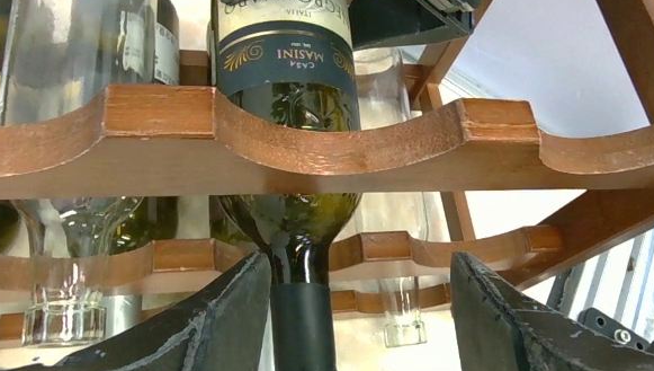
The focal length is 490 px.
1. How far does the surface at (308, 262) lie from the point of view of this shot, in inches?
It's about 8.2 in away.
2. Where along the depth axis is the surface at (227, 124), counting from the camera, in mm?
Maybe 133 mm.
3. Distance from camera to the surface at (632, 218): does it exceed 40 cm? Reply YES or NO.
NO
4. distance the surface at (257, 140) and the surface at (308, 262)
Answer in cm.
8.1 cm or so.
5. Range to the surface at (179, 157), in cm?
About 13.2 cm.
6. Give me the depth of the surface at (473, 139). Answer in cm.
It's about 13.8 cm away.
